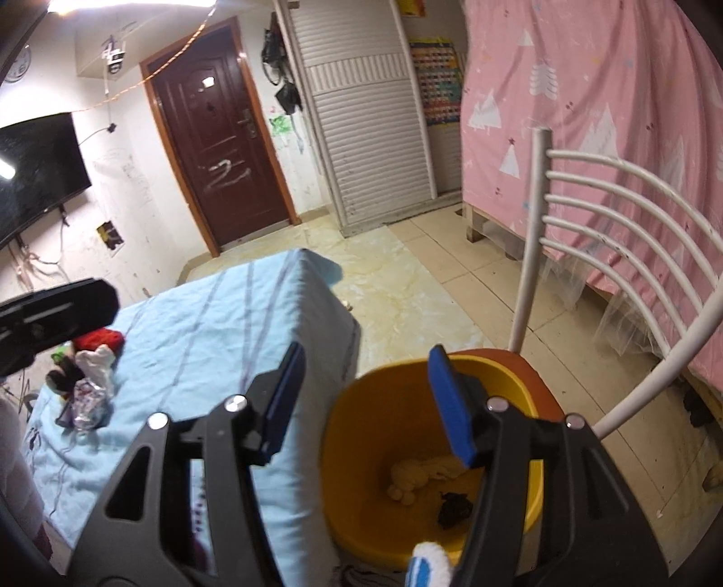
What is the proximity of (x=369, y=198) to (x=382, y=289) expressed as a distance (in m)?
0.777

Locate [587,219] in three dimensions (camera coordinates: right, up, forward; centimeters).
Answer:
(82.6, 24.3, 77.4)

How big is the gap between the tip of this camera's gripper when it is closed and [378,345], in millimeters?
1073

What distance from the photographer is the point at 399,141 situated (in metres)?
1.727

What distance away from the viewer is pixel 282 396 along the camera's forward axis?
81 millimetres

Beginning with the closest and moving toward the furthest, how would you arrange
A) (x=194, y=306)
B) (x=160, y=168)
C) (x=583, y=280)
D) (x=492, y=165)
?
(x=194, y=306) < (x=583, y=280) < (x=492, y=165) < (x=160, y=168)

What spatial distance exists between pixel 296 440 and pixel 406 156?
1.955 meters

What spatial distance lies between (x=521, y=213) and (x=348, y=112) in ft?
3.958

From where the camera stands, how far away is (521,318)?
18.72 inches

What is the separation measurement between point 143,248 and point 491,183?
7.708ft

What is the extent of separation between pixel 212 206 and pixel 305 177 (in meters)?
0.888

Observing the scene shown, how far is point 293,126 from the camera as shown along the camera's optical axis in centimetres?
197.8

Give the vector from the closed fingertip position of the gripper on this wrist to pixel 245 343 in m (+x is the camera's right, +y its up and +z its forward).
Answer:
(-0.104, -0.014, 0.090)

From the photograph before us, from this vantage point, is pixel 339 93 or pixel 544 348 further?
pixel 339 93

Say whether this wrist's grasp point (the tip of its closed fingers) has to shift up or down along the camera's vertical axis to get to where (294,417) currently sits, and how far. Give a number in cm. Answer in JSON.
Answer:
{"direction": "down", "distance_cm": 5.1}

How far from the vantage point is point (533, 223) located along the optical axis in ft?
1.254

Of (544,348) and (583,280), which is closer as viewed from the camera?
(583,280)

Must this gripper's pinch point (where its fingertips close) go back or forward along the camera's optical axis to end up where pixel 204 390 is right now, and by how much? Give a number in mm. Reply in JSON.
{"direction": "forward", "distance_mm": 56}

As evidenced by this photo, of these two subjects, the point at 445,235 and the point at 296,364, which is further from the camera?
the point at 445,235

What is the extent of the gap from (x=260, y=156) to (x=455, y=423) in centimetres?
247.8

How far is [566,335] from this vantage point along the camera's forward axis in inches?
36.90

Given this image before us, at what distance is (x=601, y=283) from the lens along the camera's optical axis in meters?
0.733

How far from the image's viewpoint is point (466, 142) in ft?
4.155

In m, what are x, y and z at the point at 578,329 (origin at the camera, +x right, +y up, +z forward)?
(0.910, -0.194, 0.931)

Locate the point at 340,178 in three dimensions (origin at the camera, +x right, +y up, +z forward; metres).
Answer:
(-0.173, 0.711, 1.766)

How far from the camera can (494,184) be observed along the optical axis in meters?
1.201

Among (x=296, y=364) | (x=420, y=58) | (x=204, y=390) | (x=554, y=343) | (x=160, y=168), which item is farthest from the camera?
(x=160, y=168)
